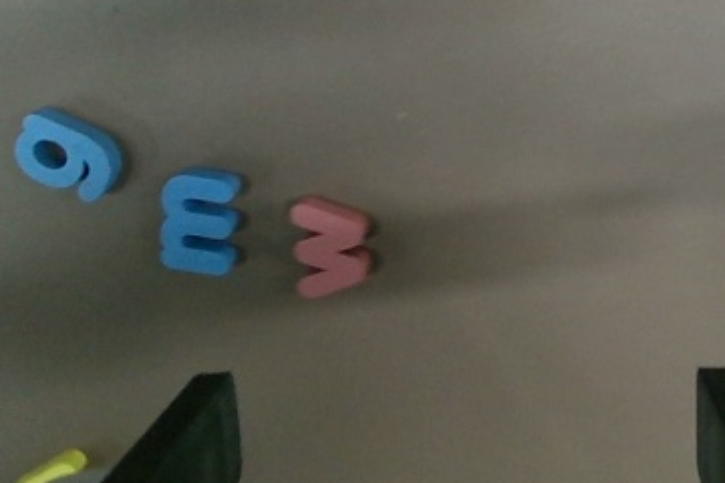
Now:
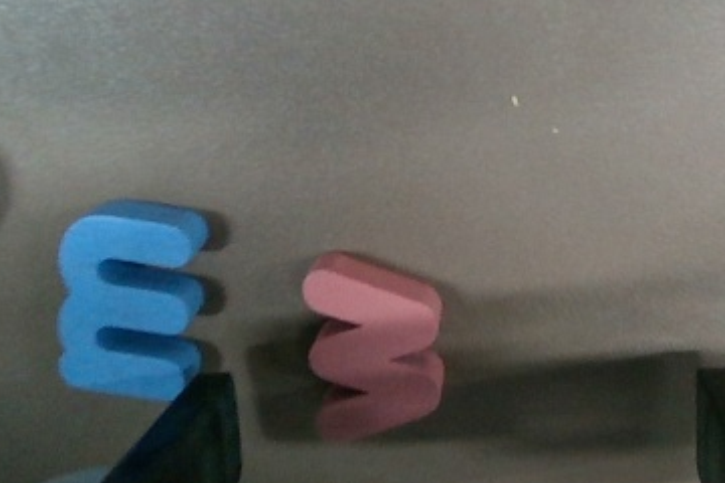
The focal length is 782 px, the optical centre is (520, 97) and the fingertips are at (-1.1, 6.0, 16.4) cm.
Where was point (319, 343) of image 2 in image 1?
[299, 243]
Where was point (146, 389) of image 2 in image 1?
[208, 268]
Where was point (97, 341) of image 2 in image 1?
[182, 243]
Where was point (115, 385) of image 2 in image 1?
[192, 267]
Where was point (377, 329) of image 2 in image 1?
[330, 235]
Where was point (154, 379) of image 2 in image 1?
[212, 263]
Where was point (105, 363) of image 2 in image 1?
[185, 254]
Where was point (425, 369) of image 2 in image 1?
[358, 257]
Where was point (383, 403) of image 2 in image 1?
[336, 275]
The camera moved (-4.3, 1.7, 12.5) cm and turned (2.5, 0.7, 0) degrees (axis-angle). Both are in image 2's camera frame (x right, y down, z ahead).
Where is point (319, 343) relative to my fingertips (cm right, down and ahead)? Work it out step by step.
In image 1: (299, 243)
Lens distortion: small
Corrected for the turn = (299, 243) rotated by (-2.5, -0.7, 0) degrees = (287, 279)
Parallax in y = 279 - 343 = -64 px
Pixels from centre = 279 - 97 = 182 px
Depth = (focal length × move down - pixels from centre × move ahead) / parallax = (782 × 1.7 - 182 × 12.5) / (-64) = (1329.4 - 2275) / (-64) = -945.6 / (-64) = 14.8 cm
Right of the camera = (x - centre x) × depth / focal length = (319 - 520) × 14.8 / 782 = -3.8 cm
Down from the camera = (y - centre y) × depth / focal length = (343 - 97) × 14.8 / 782 = 4.7 cm
From the fingertips = (right, down, depth) - fingertips = (-3.8, 4.7, 14.8) - (-1.1, 6.0, 16.4) = (-2.7, -1.3, -1.6) cm
Between the fingers? maybe
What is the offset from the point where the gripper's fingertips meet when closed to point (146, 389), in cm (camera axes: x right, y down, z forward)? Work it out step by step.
In image 1: (208, 268)
Lens distortion: small
Corrected for the turn = (208, 268) rotated by (-2.5, -0.7, 0) degrees = (193, 305)
Parallax in y = 305 - 389 = -84 px
Pixels from centre = 305 - 97 = 208 px
Depth = (focal length × move down - pixels from centre × move ahead) / parallax = (782 × 1.7 - 208 × 12.5) / (-84) = (1329.4 - 2600) / (-84) = -1270.6 / (-84) = 15.1 cm
Right of the camera = (x - centre x) × depth / focal length = (146 - 520) × 15.1 / 782 = -7.2 cm
Down from the camera = (y - centre y) × depth / focal length = (389 - 97) × 15.1 / 782 = 5.6 cm
From the fingertips = (right, down, depth) - fingertips = (-7.2, 5.6, 15.1) - (-1.1, 6.0, 16.4) = (-6.1, -0.4, -1.3) cm
Between the fingers? no
